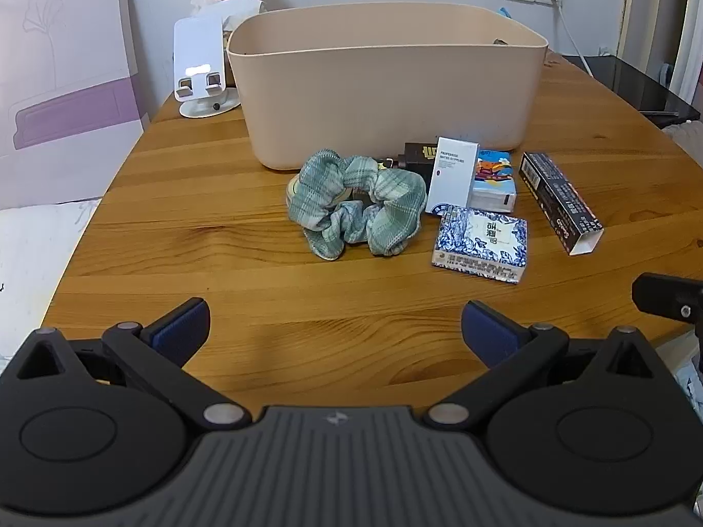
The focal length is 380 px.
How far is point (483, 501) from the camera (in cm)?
3.8
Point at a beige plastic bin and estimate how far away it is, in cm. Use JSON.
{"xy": [388, 81], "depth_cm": 29.1}
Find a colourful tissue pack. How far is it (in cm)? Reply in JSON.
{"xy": [493, 181], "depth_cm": 29.5}
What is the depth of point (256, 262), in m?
0.276
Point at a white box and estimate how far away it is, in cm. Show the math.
Location: (452, 176)
Edge pixels: (432, 174), (473, 181)
Size in the image = √((473 − 432)² + (181 − 174)²) = 42 px
True size ≈ 3.2 cm
Depth = focal length × true size ÷ size in the image = 380 × 3.2 ÷ 42 = 29.0 cm
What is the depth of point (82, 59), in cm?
61.4
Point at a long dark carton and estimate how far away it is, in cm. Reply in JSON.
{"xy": [560, 202], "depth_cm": 27.1}
